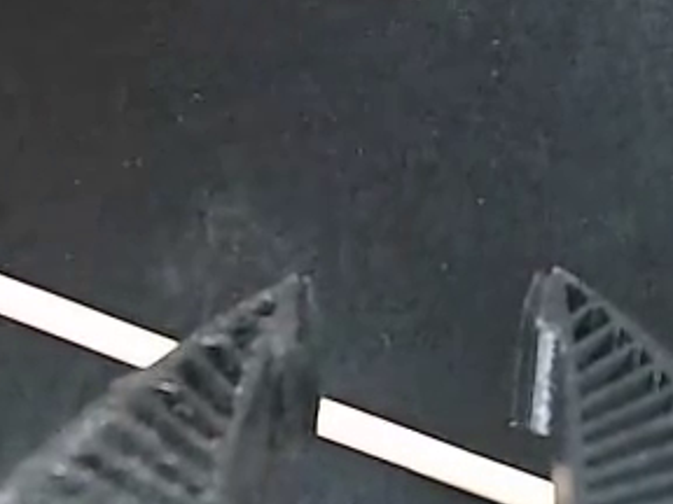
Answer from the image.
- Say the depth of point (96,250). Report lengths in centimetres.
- It's 18.2 cm away.
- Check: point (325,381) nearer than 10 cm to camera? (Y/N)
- N
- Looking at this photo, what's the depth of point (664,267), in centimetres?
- Approximately 18.8 cm.
